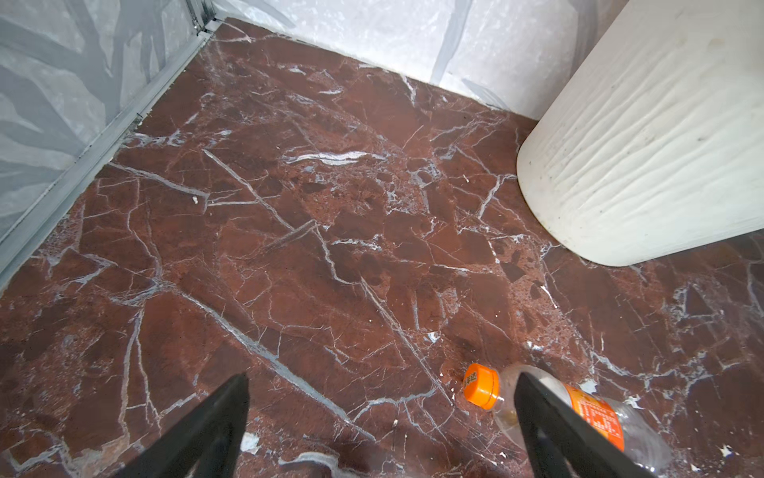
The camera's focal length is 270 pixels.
Operator: Suppose a check flags an error unless the orange cap at 481,377 sits right of the gripper from the camera's view. Would the check pass?
Robot: yes
Operator: Suppose a light puff of air blows the orange cap at 481,377 slightly toward the camera's left. Do the orange cap at 481,377 and the orange-capped bottle at 614,419 end up further apart or closer together?
Robot: further apart
